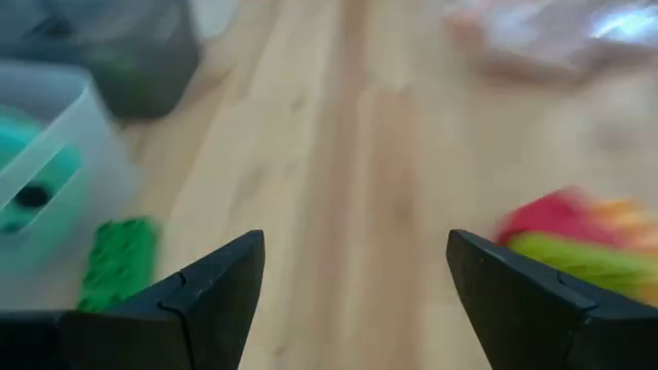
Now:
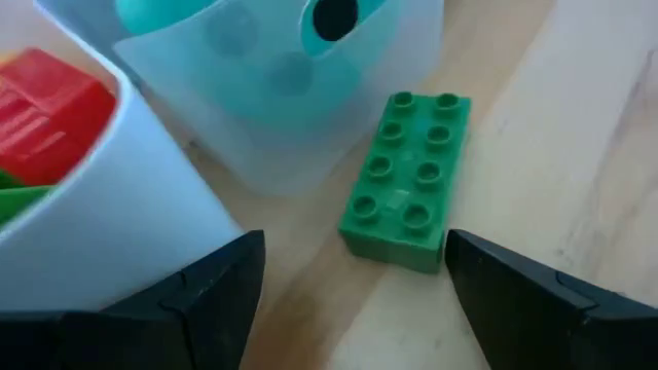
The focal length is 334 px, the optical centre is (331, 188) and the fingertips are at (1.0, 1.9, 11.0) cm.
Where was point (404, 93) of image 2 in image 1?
[106, 222]
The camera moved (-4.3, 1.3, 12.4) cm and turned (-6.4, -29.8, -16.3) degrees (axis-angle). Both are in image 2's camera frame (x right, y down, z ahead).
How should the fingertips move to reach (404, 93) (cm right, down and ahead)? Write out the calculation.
In image 1: (106, 222)
Lens distortion: small
Corrected for the turn = (106, 222) rotated by (6.4, 29.8, 16.3) degrees = (309, 150)
Shift in x = 309 - 404 = -95 px
Pixels from centre = 309 - 331 = -22 px
Depth = (focal length × move right - pixels from centre × move ahead) / shift = (334 × (-4.3) - (-22) × 12.4) / (-95) = (-1436.2 - (-272.8)) / (-95) = -1163.4 / (-95) = 12.2 cm
Right of the camera = (x - centre x) × depth / focal length = (404 - 331) × 12.2 / 334 = 2.7 cm
Down from the camera = (y - centre y) × depth / focal length = (93 - 188) × 12.2 / 334 = -3.5 cm
From the fingertips = (right, down, depth) - fingertips = (2.7, -3.5, 12.2) - (1.0, 1.9, 11.0) = (1.7, -5.4, 1.2) cm
Would the fingertips close on that exact spot? no
